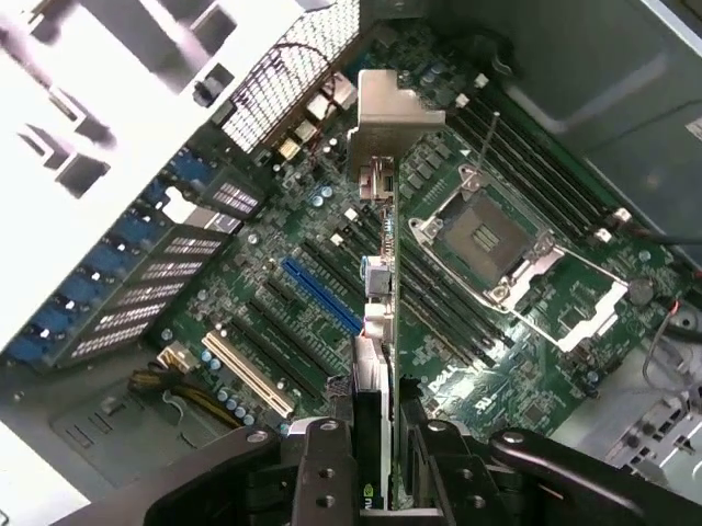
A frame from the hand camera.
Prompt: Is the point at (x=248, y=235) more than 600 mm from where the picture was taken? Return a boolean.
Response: false

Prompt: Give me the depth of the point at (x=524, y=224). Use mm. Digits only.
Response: 327

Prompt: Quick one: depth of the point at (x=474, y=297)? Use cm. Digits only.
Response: 32.8

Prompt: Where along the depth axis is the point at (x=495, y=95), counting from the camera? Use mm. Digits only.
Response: 324

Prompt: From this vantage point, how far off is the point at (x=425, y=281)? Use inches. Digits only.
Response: 12.8

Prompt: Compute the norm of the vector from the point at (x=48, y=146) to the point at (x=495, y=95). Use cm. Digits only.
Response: 33.7

